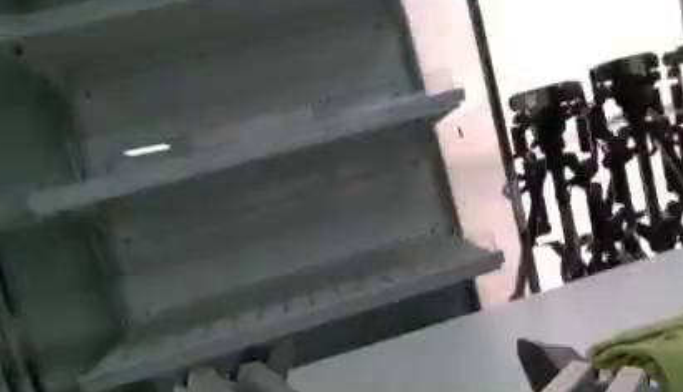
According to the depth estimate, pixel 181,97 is 1.46 m from the camera.
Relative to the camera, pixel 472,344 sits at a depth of 0.58 m.
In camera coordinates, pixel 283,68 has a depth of 1.49 m.
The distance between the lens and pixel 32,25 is 1.10 m.
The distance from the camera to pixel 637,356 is 0.40 m.
